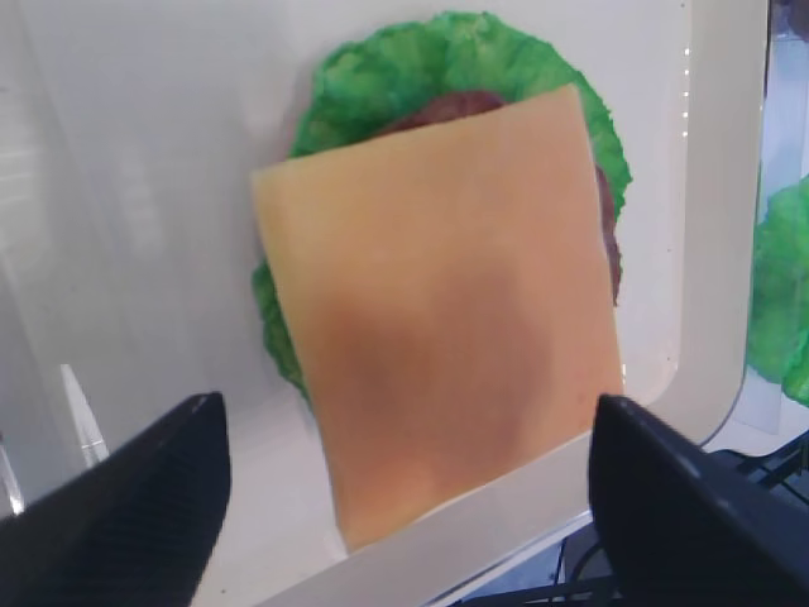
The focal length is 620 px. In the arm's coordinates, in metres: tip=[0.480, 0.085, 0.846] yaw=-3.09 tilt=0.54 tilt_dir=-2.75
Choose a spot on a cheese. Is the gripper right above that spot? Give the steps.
Cheese: pixel (436, 318)
Going straight down, the gripper lands at: (372, 390)
Offset right in the picture ≈ 0.016 m
Offset up in the picture ≈ 0.014 m
Picture right, in the arm's axes = (cos(yaw), sin(yaw)) = (cos(-3.09), sin(-3.09)) = (-0.999, -0.052)
Picture up, in the arm's axes = (-sin(yaw), cos(yaw)) = (0.052, -0.999)
Move = offset right · picture right + offset up · picture up = 0.016 · (-0.999, -0.052) + 0.014 · (0.052, -0.999) = (-0.015, -0.015) m
Target = tip + move = (0.480, 0.085) + (-0.015, -0.015) = (0.465, 0.070) m
Length of the move = √((-0.015)² + (-0.015)²) = 0.021 m
Lined up (within 0.02 m)? 0.021 ≥ 0.02, so no
